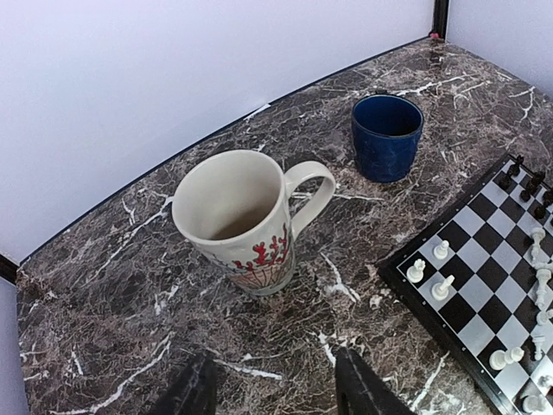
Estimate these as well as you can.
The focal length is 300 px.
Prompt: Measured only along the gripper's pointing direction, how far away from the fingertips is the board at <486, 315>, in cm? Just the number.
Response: 10

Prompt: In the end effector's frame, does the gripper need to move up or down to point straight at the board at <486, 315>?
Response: down

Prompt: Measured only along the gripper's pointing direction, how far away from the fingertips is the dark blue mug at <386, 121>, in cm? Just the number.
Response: 32

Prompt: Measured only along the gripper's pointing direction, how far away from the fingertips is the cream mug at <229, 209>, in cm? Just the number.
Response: 20

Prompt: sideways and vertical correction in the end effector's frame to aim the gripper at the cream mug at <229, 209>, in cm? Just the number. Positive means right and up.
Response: [-4, -3]

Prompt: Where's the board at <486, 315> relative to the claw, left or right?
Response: right

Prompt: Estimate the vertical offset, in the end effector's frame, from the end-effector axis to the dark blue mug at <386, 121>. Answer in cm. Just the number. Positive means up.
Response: 5

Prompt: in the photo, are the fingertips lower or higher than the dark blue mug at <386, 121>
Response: lower

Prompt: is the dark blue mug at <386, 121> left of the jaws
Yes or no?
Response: no

